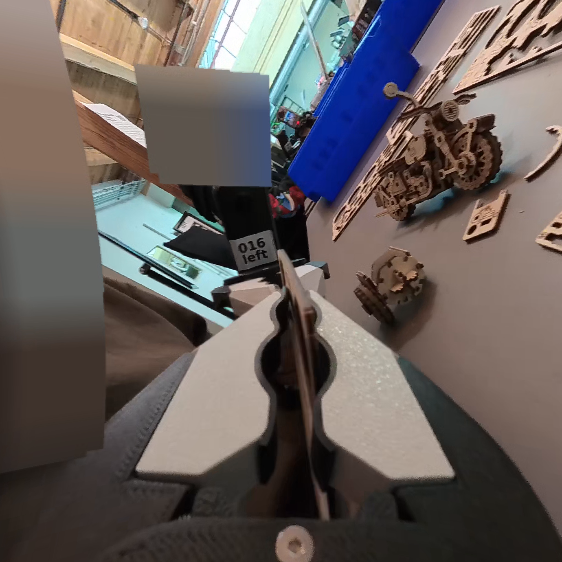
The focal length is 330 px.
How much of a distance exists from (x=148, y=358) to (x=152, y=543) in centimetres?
28.8

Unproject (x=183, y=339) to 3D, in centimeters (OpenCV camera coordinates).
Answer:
(-11.0, 7.1, 37.3)

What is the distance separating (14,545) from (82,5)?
5.087m

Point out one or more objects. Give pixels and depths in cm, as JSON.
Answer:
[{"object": "blue bin", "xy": [355, 116], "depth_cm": 62.5}, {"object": "finished wooden motorcycle", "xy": [440, 159], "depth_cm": 24.2}, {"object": "small gear assembly", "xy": [393, 281], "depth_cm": 21.3}]

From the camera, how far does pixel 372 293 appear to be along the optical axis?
21.8cm

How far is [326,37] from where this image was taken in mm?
5411

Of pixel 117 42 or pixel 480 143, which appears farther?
pixel 117 42

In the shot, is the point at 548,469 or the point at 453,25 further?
the point at 453,25

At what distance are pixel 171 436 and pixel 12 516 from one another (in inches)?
7.96

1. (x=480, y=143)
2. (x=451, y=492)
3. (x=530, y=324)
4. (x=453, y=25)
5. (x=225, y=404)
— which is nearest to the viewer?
(x=451, y=492)

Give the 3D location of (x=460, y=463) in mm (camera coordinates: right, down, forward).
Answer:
(36, 37, 60)

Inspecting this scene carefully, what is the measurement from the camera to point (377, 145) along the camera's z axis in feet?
1.900

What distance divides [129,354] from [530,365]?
304mm

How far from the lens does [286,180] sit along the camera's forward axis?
965 millimetres

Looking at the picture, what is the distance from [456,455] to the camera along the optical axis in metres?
0.062

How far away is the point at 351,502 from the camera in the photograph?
6.8 centimetres

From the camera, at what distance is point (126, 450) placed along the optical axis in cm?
6.6

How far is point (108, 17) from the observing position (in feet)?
14.071
